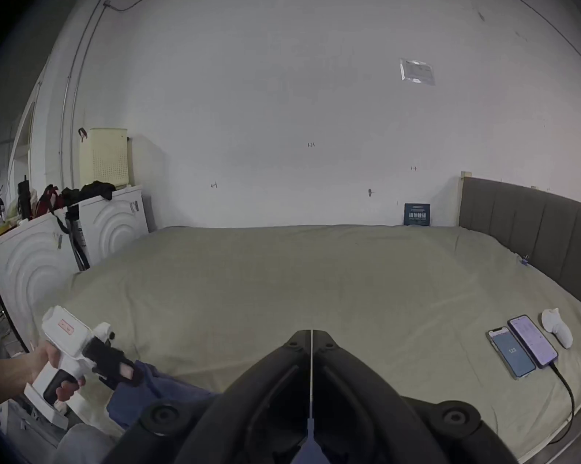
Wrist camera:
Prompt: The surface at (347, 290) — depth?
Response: Looks like 52.0 cm.

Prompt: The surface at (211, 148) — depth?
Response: Looks like 122.7 cm.

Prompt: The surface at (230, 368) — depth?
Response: Looks like 30.7 cm.

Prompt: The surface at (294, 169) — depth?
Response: Looks like 117.9 cm.

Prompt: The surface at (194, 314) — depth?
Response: Looks like 45.6 cm.

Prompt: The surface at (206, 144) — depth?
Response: Looks like 122.7 cm.

